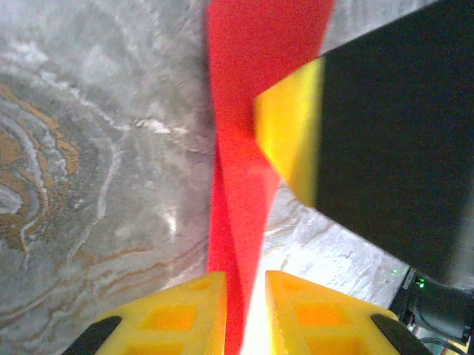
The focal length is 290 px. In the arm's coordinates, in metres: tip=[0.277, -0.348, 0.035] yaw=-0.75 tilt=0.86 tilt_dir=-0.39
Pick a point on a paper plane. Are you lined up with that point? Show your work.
Paper plane: pixel (241, 148)
Going straight down, the gripper lands at: (203, 266)
Error right in the picture ≈ 0.018 m
Error up in the picture ≈ 0.043 m
Picture right, in the arm's axes = (cos(yaw), sin(yaw)) = (cos(-0.75), sin(-0.75)) = (0.732, -0.682)
Picture up, in the arm's axes = (-sin(yaw), cos(yaw)) = (0.682, 0.732)
Move = error right × picture right + error up × picture up = 0.018 × (0.732, -0.682) + 0.043 × (0.682, 0.732) = (0.043, 0.019) m
Goal = tip + move = (0.277, -0.348) + (0.043, 0.019) = (0.320, -0.329) m
Distance to move = √(0.043² + 0.019²) = 0.047 m
Lined up (within 0.02 m)? 0.047 ≥ 0.02, so no
